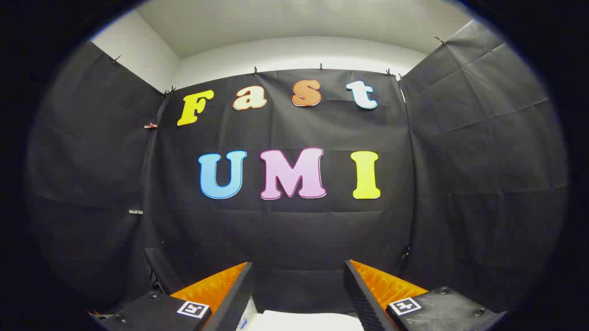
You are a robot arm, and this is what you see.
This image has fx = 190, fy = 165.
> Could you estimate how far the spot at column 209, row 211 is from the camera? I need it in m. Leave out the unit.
0.962
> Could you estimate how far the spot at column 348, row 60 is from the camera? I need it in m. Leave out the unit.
1.305
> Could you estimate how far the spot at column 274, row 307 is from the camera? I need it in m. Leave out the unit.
0.750
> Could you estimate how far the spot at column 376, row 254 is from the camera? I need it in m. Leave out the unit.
0.824
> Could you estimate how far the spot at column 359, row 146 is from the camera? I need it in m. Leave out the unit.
1.026
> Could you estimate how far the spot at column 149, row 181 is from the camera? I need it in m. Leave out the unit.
1.049
